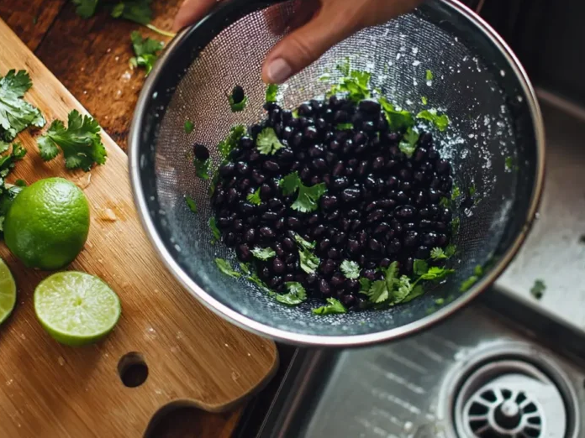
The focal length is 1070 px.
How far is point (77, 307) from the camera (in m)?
0.657
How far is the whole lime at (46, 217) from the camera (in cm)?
65.3
